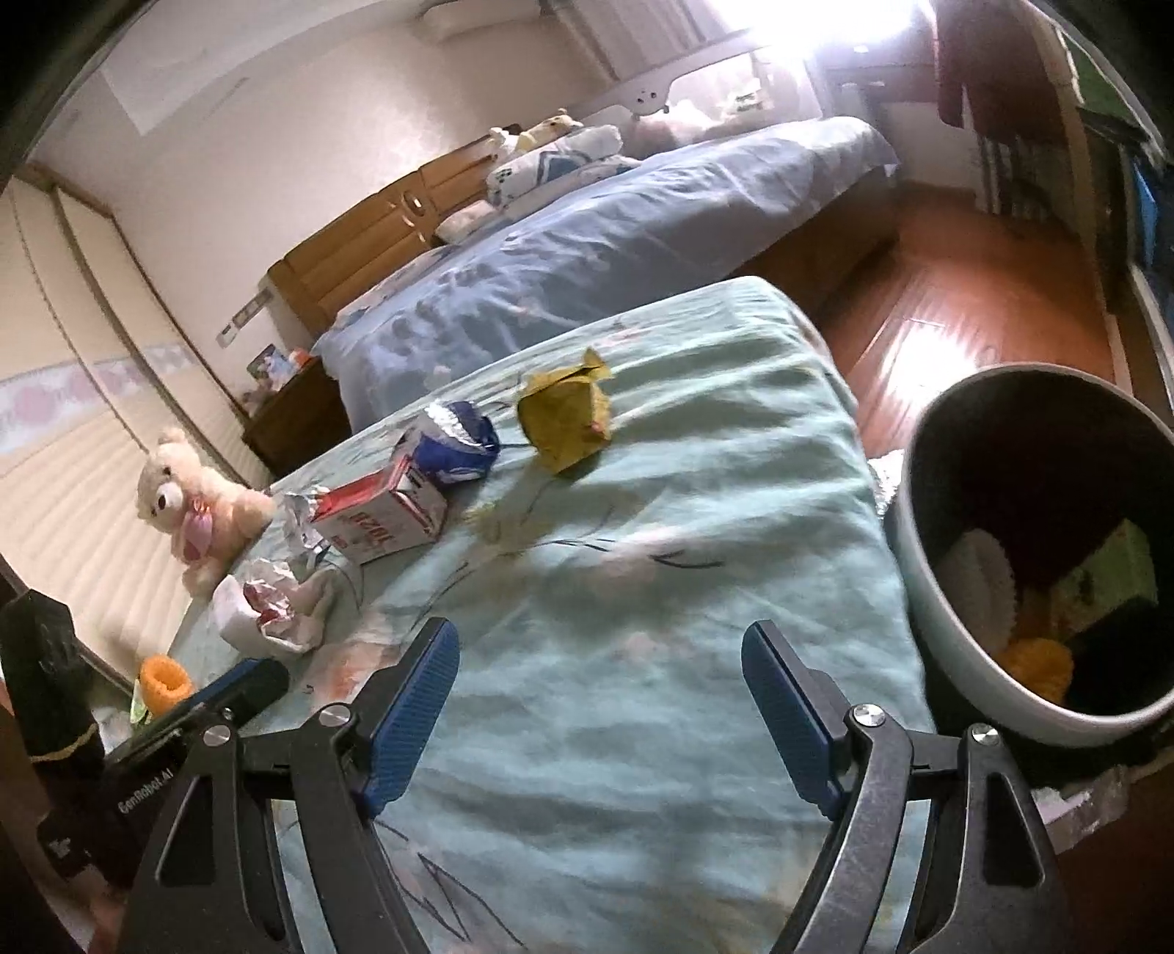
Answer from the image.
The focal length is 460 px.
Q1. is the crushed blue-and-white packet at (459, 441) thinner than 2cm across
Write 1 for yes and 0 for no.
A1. 0

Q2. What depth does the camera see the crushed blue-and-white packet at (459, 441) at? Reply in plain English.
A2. Depth: 26.0cm.

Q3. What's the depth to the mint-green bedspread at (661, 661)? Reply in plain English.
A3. About 14.8cm from the camera.

